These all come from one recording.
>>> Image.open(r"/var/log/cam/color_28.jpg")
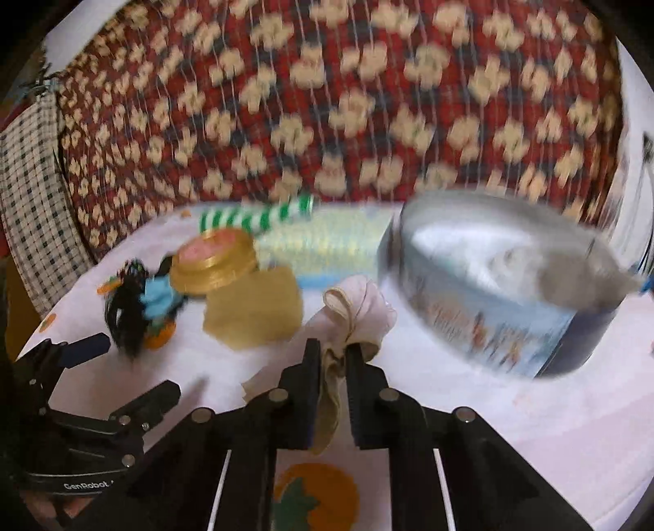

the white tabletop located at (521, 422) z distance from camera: 11.4 cm
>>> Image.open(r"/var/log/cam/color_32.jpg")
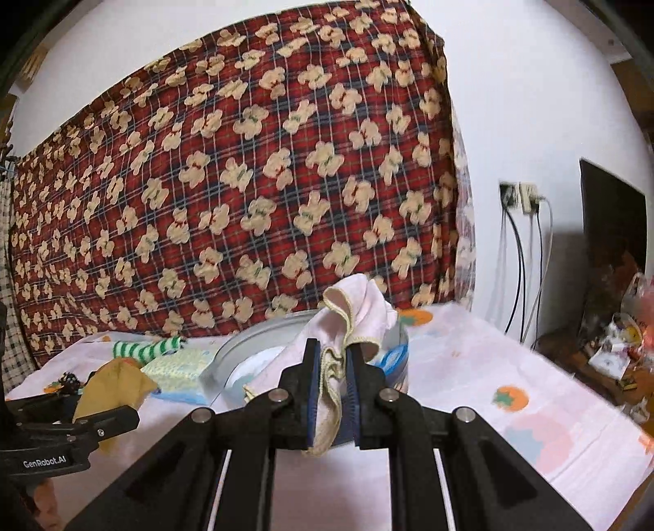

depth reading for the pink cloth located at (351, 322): 12.3 cm
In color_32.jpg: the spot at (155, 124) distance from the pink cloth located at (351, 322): 65.4 cm
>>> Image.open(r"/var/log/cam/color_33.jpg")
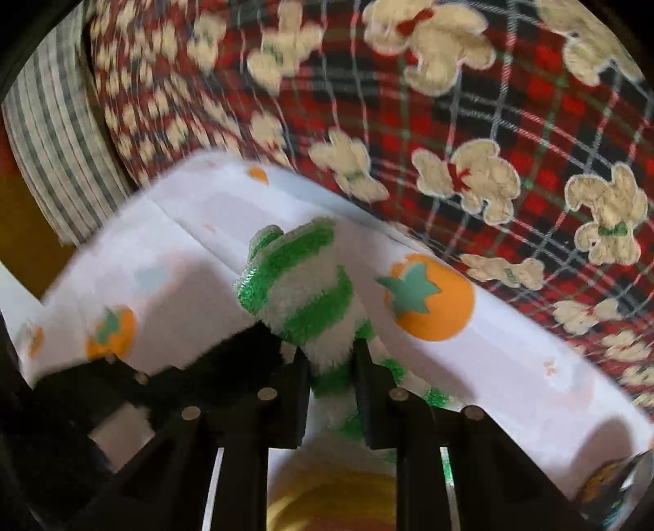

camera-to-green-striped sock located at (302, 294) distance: 12.3 cm
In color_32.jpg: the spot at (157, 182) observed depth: 42.8 cm
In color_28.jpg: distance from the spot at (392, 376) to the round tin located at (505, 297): 9.6 cm
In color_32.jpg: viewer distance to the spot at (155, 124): 40.8 cm
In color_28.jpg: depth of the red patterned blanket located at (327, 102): 32.8 cm
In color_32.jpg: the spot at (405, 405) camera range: 7.0 cm
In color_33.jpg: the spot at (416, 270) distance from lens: 25.0 cm
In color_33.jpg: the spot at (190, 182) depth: 33.7 cm
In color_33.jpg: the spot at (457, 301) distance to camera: 23.2 cm
